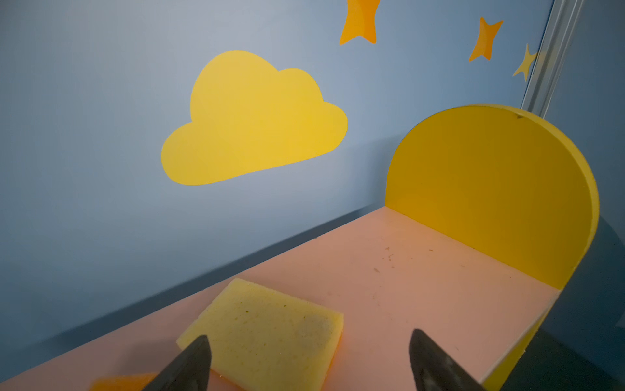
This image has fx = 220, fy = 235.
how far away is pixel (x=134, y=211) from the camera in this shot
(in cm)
around 26.7 cm

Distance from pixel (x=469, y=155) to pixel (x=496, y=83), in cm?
around 34.4 cm

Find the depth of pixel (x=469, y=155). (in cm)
around 22.3 cm

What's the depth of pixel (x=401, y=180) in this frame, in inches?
around 11.9 in

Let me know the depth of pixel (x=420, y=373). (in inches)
around 3.2 in

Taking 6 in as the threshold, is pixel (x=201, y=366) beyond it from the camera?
no

